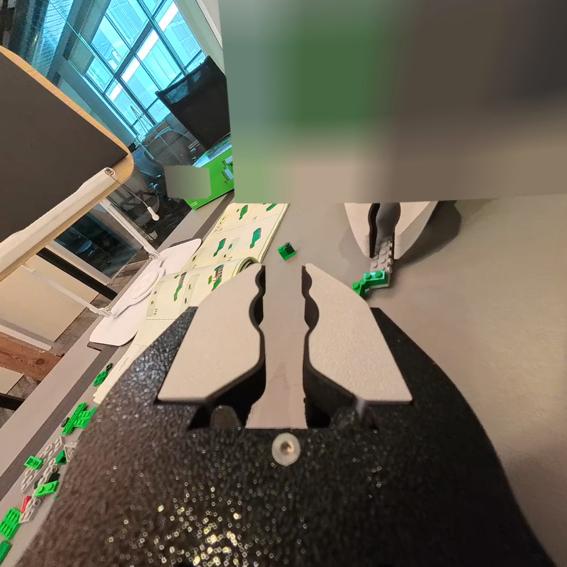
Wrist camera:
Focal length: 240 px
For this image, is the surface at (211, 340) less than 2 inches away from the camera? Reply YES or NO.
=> NO
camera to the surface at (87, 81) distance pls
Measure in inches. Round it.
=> 175 inches
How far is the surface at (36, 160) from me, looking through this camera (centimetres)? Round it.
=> 33 centimetres
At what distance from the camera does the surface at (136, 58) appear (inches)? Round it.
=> 166 inches
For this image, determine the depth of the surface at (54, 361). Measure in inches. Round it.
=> 73 inches
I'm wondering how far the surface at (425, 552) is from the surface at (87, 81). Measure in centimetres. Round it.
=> 690 centimetres
